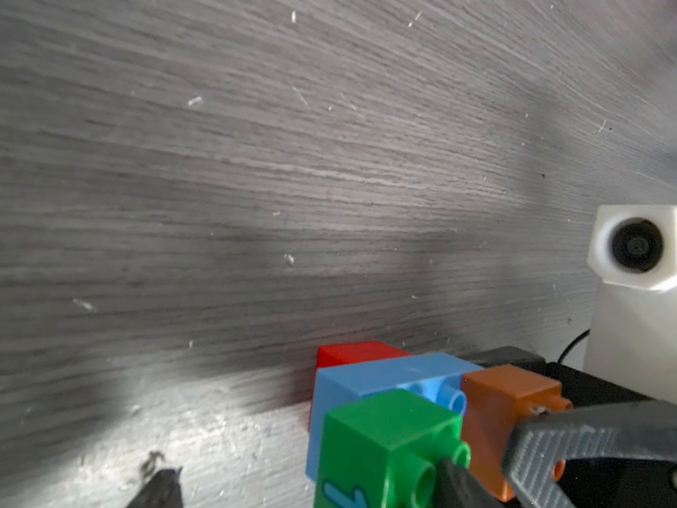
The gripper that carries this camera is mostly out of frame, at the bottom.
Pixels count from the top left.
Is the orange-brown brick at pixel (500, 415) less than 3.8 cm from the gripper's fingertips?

no

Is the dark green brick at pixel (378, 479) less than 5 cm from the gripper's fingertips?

yes

